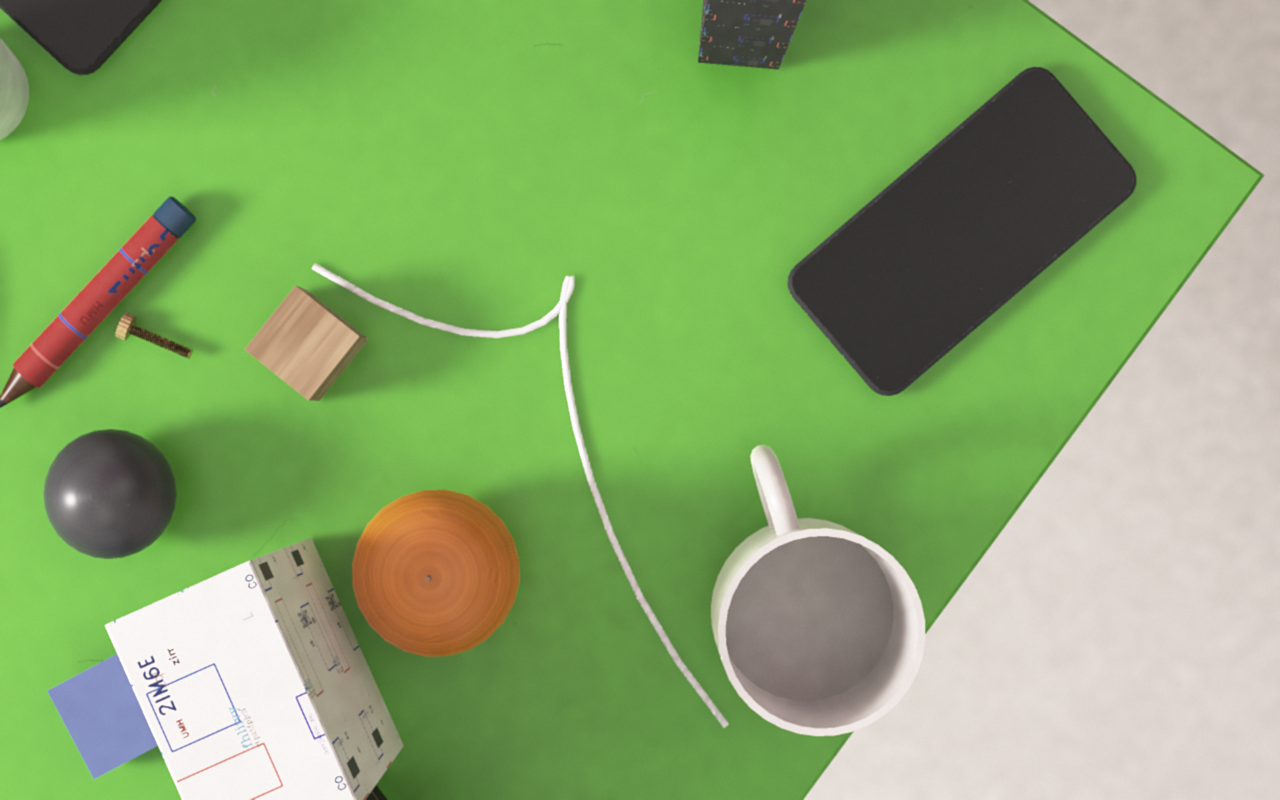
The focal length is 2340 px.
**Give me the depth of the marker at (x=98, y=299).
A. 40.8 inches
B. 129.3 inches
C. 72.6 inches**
A.

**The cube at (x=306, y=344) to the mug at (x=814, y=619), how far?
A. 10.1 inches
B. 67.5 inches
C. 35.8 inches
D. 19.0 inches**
A.

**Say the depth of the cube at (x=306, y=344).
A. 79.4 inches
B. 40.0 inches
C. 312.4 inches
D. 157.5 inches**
B.

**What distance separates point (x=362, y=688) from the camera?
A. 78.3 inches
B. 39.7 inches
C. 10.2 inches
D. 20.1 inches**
B.

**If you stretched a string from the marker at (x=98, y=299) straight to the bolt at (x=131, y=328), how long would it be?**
0.8 inches

